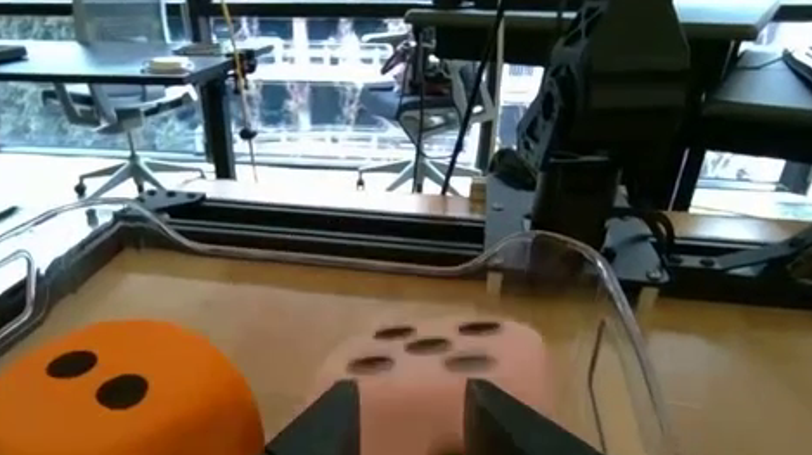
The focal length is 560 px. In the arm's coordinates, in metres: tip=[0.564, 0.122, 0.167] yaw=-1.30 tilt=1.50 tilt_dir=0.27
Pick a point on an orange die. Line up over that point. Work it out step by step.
Orange die: at (115, 414)
Going straight down, the gripper lands: below the picture
Gap right in the picture ~ -0.085 m
Gap up in the picture ~ 0.054 m
Picture right, in the arm's axes = (cos(yaw), sin(yaw)) = (cos(-1.30), sin(-1.30)) = (0.267, -0.964)
Picture up, in the arm's axes = (-sin(yaw), cos(yaw)) = (0.964, 0.267)
Move = gap right * picture right + gap up * picture up = -0.085 * (0.267, -0.964) + 0.054 * (0.964, 0.267) = (0.029, 0.096) m
New position = tip + move = (0.564, 0.122) + (0.029, 0.096) = (0.593, 0.218) m
Length of the move = sqrt(0.029**2 + 0.096**2) = 0.100 m
Already lined up (within 0.02 m)? 0.100 >= 0.02, so no
